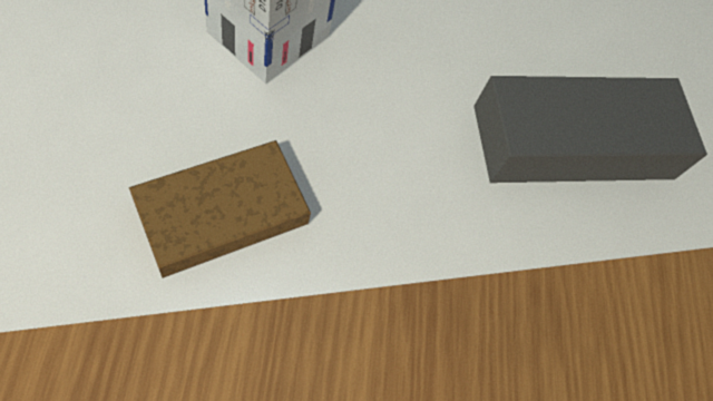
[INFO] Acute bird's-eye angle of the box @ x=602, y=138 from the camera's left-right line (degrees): 6°
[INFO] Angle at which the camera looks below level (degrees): 63°
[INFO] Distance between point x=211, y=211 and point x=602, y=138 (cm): 17.6 centimeters
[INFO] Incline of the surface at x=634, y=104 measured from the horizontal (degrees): 0°
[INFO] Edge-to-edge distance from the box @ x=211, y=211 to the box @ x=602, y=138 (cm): 8.9 centimeters
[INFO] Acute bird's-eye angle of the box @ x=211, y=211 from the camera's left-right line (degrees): 26°
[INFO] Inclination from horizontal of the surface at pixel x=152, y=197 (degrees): 0°
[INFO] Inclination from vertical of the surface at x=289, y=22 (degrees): 0°
